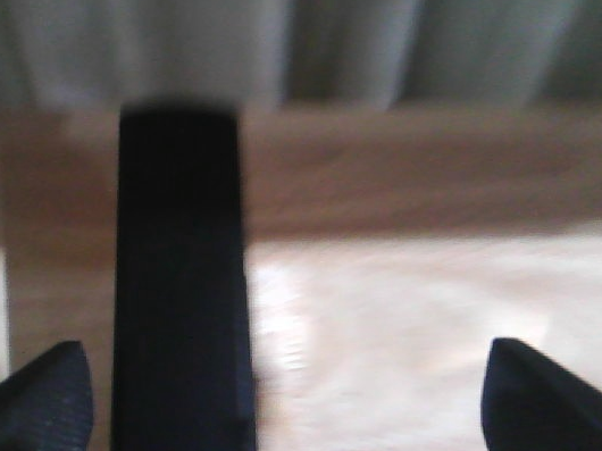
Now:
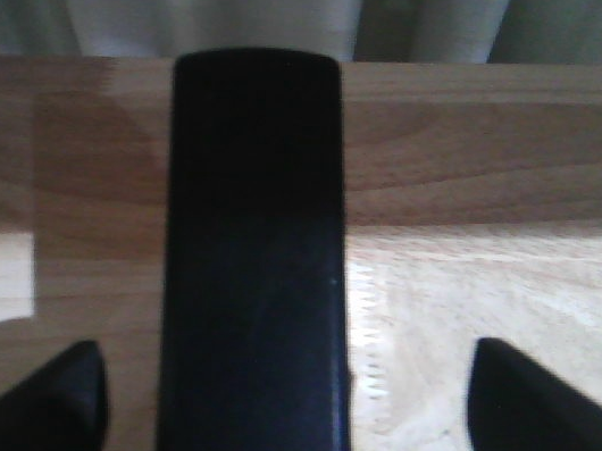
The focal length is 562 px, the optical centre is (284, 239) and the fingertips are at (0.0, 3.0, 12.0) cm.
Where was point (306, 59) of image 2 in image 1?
[213, 117]
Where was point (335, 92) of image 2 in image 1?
[234, 138]
